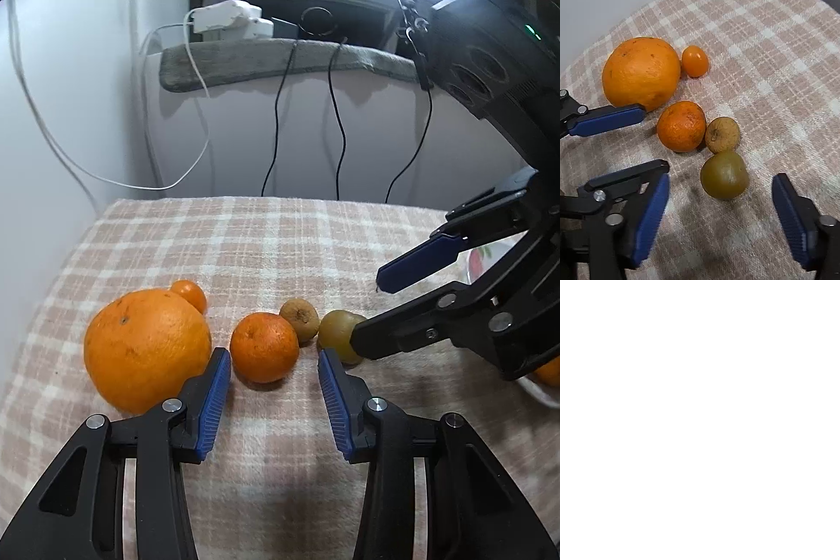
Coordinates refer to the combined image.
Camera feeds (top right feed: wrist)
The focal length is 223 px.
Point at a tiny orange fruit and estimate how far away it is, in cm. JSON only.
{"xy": [695, 61], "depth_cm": 19.3}
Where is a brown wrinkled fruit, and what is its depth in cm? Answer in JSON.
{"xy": [722, 135], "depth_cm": 15.8}
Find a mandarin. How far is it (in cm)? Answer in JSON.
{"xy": [681, 126], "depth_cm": 15.7}
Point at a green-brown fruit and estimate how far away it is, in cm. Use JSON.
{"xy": [724, 174], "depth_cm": 14.2}
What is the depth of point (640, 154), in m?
0.190
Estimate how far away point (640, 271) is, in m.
0.147
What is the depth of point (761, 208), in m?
0.149
